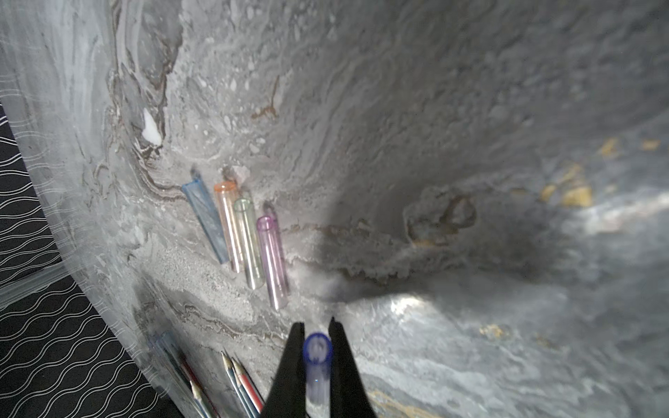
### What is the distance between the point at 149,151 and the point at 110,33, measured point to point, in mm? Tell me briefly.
~59 millimetres

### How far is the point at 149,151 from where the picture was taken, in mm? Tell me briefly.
Roughly 151 millimetres.

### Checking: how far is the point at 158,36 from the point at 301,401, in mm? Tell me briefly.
About 148 millimetres.

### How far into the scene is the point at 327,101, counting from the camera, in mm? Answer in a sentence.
The camera is 75 millimetres from the point at 327,101.

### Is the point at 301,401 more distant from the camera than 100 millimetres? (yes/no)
No

